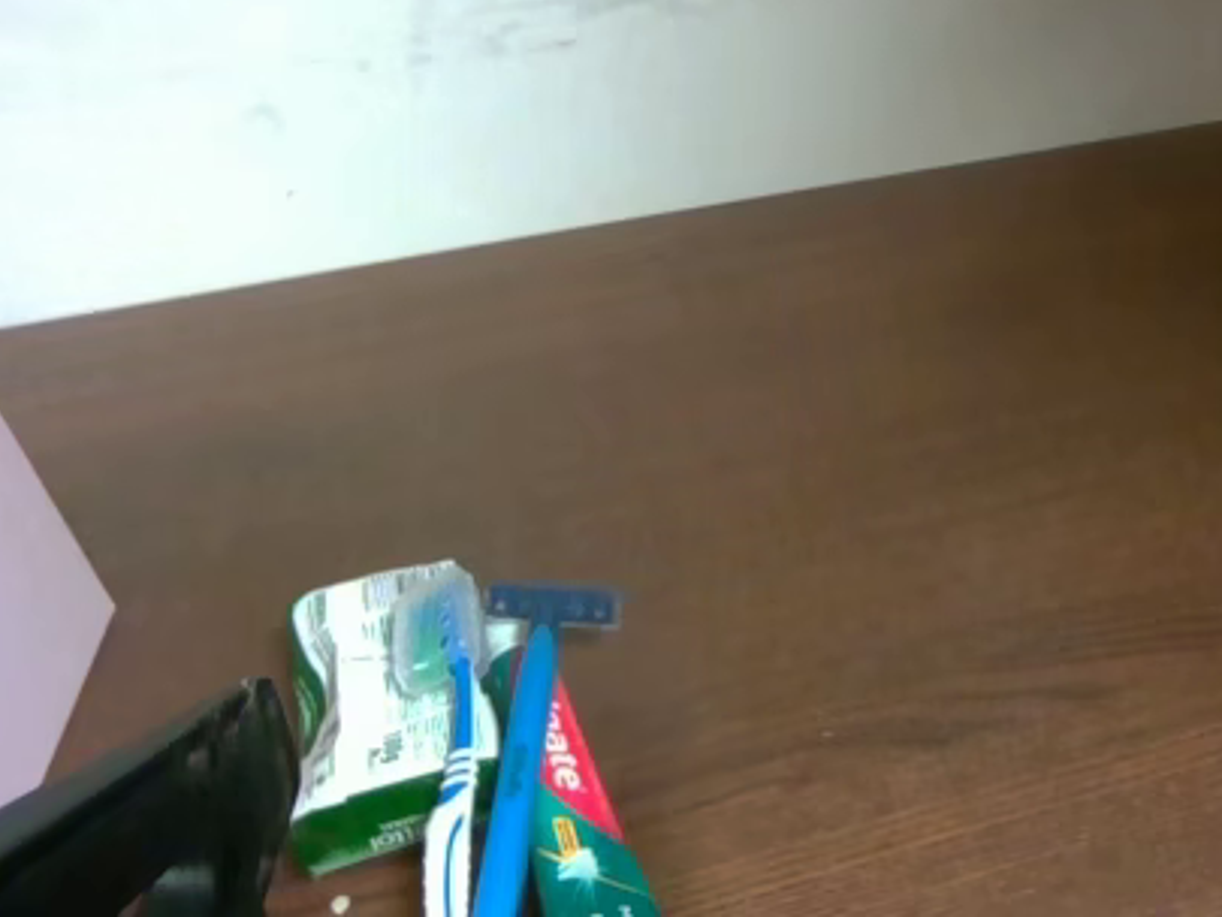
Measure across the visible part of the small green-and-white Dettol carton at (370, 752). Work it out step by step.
True size ≈ 8.5 cm
Opposite edges: (369, 858), (373, 578)
Size in the image = √((373 - 369)² + (858 - 578)²) = 280 px
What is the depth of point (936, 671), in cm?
31.0
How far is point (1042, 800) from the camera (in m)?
0.270
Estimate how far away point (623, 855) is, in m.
0.252
